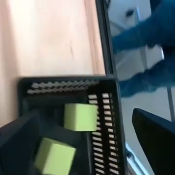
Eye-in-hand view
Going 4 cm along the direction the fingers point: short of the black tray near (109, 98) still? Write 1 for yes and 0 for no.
1
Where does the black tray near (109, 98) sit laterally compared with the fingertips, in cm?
right 3.4 cm
